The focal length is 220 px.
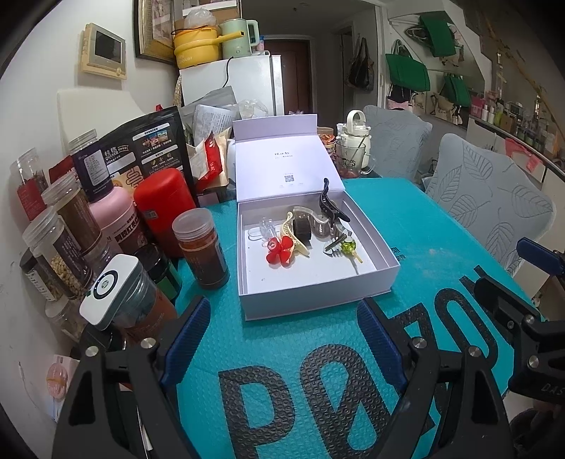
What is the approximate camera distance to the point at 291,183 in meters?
0.436

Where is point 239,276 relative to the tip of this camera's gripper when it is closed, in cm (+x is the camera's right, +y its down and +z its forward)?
(-5.5, 1.6, 14.8)

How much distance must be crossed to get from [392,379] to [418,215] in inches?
18.89

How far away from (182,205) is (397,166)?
2.660ft

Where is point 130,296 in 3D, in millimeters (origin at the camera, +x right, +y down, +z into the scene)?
(-166, 64, 190)

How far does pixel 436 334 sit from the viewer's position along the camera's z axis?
230mm

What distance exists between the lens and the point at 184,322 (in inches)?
3.44

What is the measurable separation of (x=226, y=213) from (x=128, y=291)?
0.316 metres

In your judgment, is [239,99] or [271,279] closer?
[271,279]

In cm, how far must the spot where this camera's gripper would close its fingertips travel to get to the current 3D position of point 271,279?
20.9

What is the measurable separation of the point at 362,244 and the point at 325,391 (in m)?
0.262

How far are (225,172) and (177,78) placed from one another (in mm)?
995

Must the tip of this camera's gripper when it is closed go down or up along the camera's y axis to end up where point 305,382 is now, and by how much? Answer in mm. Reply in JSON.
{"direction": "down", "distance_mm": 135}

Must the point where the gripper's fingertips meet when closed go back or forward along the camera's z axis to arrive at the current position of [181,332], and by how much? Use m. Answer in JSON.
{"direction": "back", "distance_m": 0.049}

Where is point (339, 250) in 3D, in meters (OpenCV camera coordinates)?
(0.104, 0.021, 0.376)

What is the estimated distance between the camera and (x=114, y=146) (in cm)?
29.6

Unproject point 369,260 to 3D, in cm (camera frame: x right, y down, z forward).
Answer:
(15.1, 3.8, 35.0)

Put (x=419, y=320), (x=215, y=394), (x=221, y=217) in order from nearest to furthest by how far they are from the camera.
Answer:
(x=215, y=394)
(x=419, y=320)
(x=221, y=217)

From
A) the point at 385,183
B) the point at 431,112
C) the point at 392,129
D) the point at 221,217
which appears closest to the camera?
the point at 221,217

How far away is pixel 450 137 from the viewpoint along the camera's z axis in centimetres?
46.6

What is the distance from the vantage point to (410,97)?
141.7 cm

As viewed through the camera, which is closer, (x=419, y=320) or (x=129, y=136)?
(x=419, y=320)

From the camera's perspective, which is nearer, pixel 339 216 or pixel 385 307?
pixel 385 307

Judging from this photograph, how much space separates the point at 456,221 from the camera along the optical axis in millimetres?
404

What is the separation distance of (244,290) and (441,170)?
2.176 feet

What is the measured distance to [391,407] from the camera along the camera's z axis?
0.169 m

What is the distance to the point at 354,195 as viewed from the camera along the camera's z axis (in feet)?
1.654
